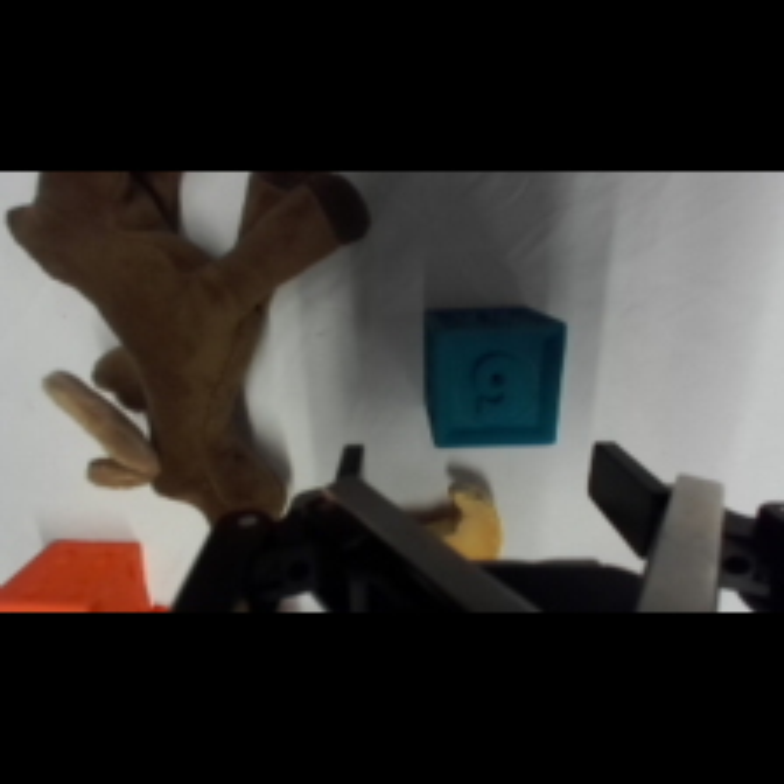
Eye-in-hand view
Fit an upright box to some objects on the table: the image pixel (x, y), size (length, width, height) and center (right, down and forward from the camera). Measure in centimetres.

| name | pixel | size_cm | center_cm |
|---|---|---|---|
| teal toy block | [495, 376] | [5.9, 5.8, 5.0] | [4.5, -1.1, 20.9] |

